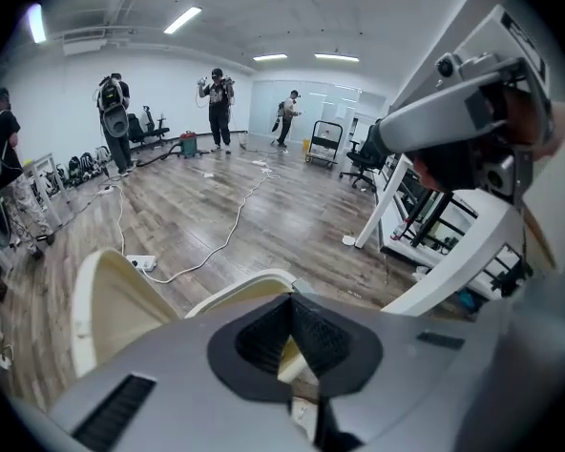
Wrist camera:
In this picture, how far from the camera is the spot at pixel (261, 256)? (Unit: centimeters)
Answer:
The spot at pixel (261, 256) sits about 87.1 cm away.
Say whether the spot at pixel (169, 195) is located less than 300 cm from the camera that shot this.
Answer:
Yes
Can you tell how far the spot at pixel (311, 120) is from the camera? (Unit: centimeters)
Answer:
The spot at pixel (311, 120) sits about 437.5 cm away.
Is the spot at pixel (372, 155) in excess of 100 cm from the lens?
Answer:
Yes
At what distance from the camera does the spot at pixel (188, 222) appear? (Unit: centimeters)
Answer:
Depth: 98.6 cm.
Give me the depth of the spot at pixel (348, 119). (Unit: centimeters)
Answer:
It's 388.8 cm away.
